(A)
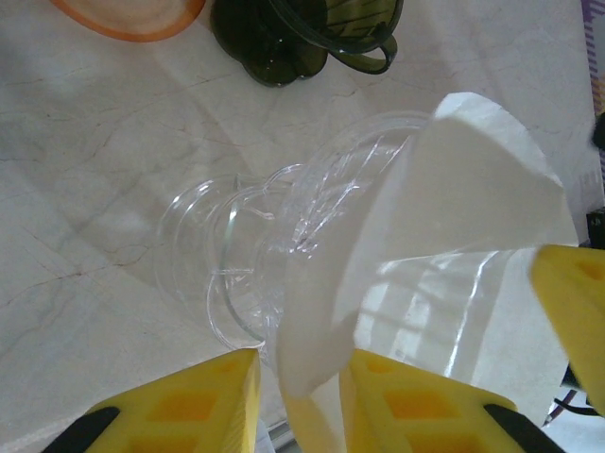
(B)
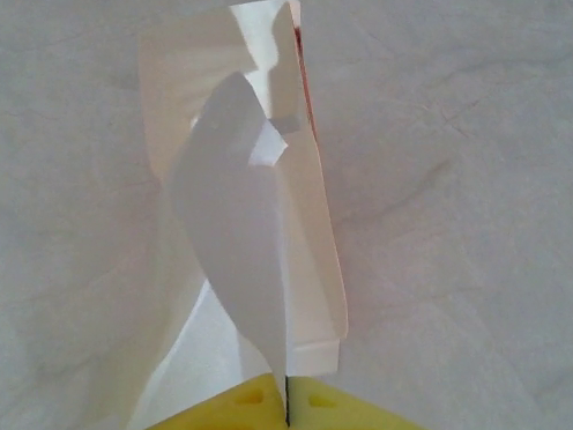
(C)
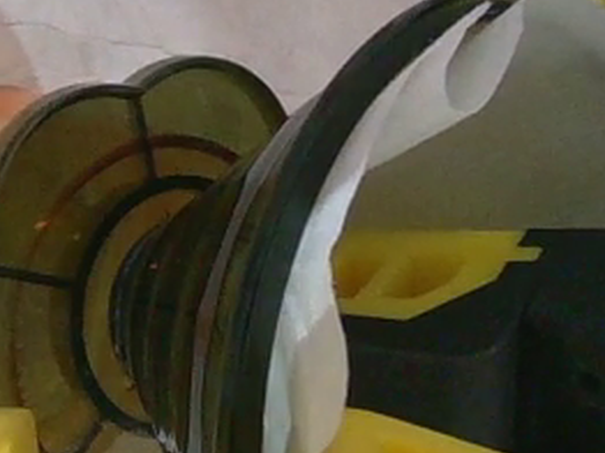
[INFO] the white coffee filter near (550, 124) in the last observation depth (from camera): 5.5 inches
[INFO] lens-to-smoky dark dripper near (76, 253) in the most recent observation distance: 6.3 inches
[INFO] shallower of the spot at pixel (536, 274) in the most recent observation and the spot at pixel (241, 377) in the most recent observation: The spot at pixel (241, 377) in the most recent observation
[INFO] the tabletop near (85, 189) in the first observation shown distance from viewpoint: 8.5 inches
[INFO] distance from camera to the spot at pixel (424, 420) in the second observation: 8.8 inches
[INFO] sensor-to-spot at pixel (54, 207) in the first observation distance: 8.2 inches
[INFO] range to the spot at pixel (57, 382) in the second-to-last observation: 8.9 inches
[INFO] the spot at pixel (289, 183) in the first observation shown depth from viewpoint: 11.1 inches
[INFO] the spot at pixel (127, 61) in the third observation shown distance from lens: 10.8 inches
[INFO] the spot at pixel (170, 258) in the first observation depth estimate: 9.4 inches
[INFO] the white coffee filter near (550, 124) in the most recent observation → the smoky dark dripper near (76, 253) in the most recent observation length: 3.2 inches
